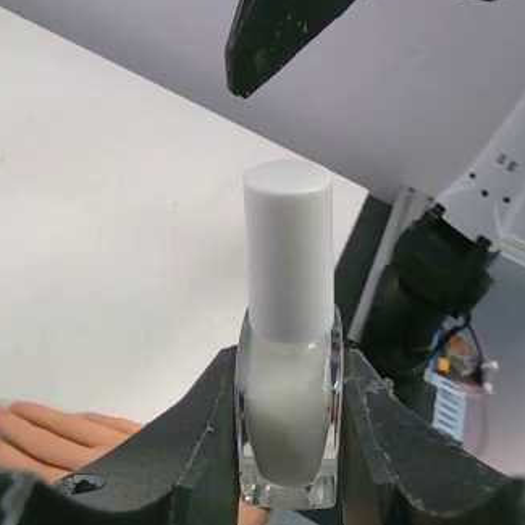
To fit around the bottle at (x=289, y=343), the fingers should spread 20 millimeters.
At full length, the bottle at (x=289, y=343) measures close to 67 millimeters.
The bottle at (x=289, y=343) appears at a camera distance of 118 millimeters.
